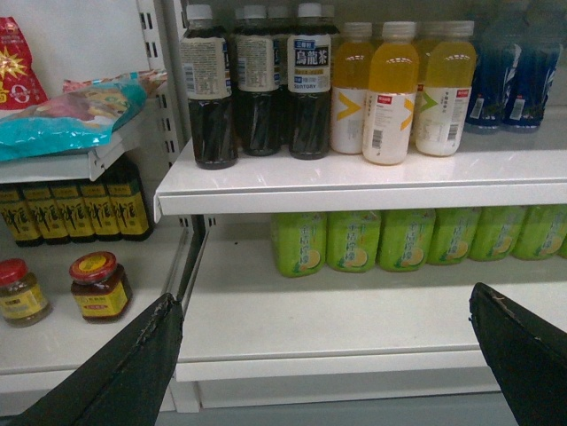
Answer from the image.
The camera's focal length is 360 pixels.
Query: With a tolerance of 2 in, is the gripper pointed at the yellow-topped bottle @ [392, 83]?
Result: No.
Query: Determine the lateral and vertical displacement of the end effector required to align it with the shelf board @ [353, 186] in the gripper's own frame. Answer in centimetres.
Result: 7.6 cm right, then 13.4 cm down.
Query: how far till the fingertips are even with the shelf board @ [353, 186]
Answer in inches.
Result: 14.1 in.
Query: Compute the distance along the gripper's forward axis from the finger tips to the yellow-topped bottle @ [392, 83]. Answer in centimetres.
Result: 42.0 cm.
